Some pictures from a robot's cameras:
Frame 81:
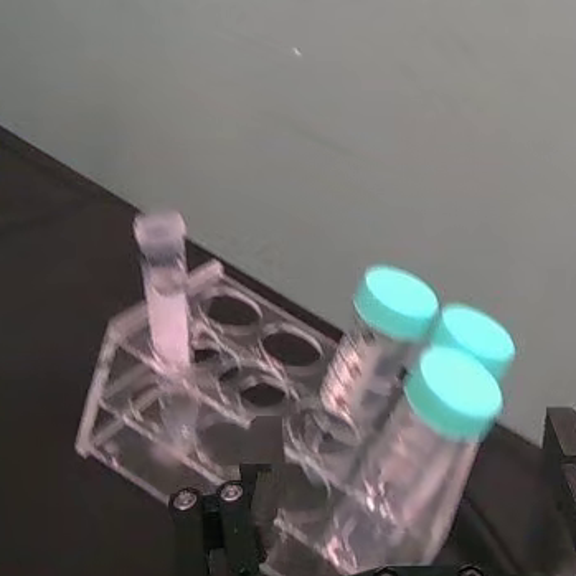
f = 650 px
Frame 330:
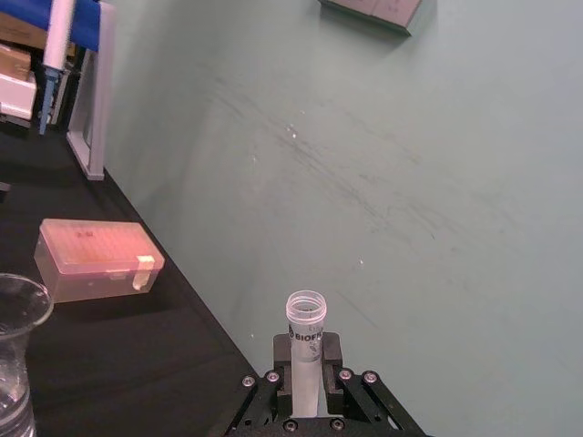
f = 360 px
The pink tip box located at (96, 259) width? 0.09 metres.
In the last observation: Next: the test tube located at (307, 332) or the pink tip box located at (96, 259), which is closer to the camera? The test tube.
